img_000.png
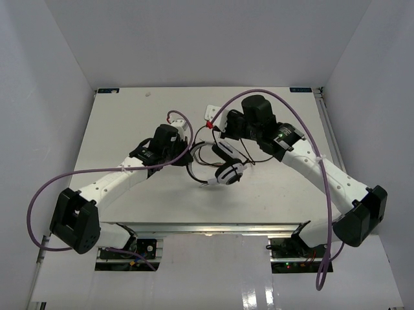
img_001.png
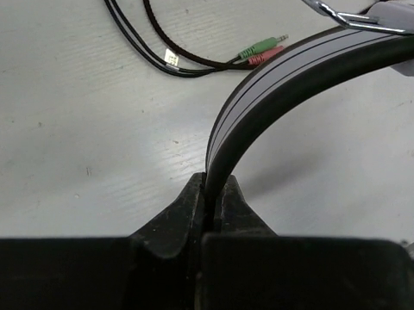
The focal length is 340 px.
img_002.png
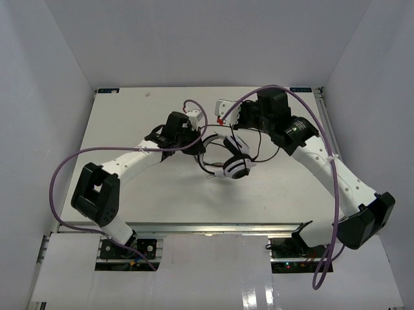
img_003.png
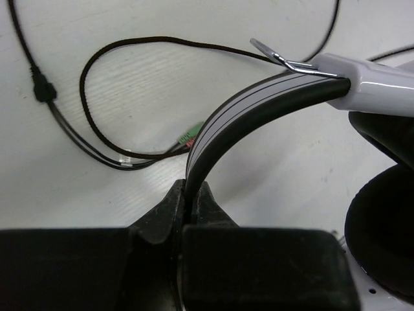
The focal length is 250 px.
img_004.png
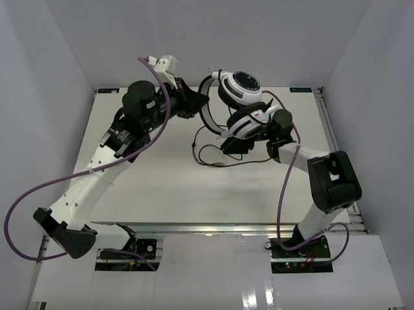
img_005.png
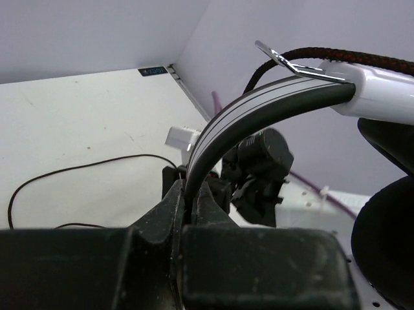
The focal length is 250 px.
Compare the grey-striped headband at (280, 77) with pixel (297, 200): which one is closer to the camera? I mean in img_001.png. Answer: I'd say the grey-striped headband at (280, 77).
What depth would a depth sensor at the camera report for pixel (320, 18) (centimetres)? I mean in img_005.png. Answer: That's 60.6 centimetres.
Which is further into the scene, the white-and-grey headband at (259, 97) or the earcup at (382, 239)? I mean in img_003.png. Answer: The farther one is the earcup.
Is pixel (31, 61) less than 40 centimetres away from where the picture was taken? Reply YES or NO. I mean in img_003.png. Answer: YES
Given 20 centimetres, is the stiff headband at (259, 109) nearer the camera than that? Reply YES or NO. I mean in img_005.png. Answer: YES
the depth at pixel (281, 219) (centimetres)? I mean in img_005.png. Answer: That's 39.0 centimetres.
